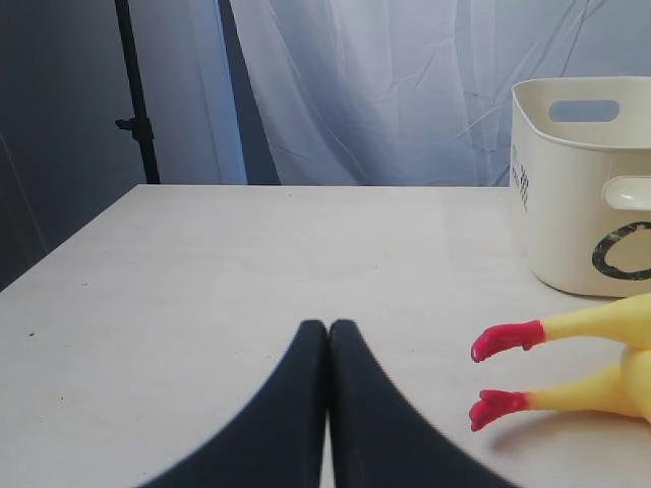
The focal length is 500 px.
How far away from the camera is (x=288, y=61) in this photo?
2.885 ft

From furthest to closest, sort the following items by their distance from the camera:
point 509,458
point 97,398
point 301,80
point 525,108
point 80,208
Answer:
point 80,208
point 301,80
point 525,108
point 97,398
point 509,458

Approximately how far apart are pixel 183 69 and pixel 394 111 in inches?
20.13

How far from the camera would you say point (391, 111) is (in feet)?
2.736

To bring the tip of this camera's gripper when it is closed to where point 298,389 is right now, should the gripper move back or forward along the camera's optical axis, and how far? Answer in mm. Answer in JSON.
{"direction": "back", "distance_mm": 36}

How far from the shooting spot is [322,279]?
1.662ft

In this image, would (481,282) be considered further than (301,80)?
No

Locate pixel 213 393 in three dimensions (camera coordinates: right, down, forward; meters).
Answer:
(-0.084, 0.131, 0.381)

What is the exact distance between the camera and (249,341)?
43.1 centimetres

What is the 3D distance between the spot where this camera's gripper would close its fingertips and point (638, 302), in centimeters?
25.8

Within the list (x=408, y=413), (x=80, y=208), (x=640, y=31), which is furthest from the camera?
(x=80, y=208)

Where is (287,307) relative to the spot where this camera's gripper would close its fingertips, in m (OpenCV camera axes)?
(-0.036, 0.049, 0.350)

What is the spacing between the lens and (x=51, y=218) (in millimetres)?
1392

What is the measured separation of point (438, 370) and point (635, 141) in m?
0.391

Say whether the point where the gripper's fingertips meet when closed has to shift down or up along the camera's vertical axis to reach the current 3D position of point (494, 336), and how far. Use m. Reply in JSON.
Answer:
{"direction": "down", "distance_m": 0.034}

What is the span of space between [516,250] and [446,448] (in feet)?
1.630

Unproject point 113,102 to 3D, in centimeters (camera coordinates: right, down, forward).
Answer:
(-48.0, -27.2, 115.1)

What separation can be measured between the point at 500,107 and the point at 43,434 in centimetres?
71.3

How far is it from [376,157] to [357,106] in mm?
101

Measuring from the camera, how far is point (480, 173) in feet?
2.723

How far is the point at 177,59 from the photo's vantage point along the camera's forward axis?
1.078 meters

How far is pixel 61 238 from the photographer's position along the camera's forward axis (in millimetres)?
1427

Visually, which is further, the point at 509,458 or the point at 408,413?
the point at 509,458

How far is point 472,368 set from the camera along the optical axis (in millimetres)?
385

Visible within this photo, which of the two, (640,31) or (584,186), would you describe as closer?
(584,186)

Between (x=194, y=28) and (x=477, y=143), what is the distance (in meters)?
0.616

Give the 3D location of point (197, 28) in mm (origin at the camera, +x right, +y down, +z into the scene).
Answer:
(-256, -391, 1025)
